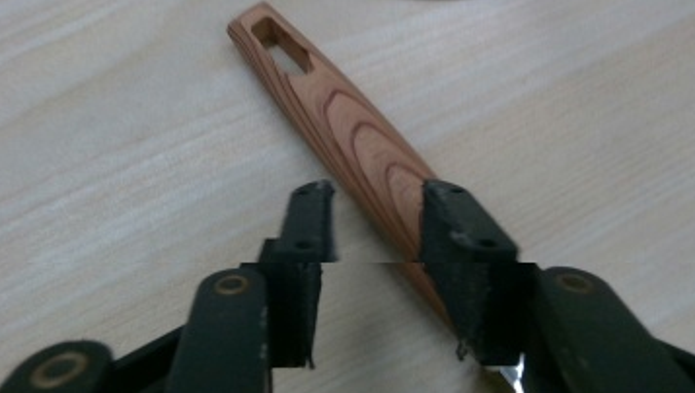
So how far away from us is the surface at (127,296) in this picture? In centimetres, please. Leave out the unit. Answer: 13.8
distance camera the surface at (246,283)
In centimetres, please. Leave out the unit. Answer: 6.9
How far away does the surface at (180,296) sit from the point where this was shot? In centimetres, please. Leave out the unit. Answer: 14.0
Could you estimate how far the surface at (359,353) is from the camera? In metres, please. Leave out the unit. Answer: 0.142
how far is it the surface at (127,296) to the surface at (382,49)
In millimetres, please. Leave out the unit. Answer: 123
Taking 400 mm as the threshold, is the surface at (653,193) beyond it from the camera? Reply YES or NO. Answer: NO
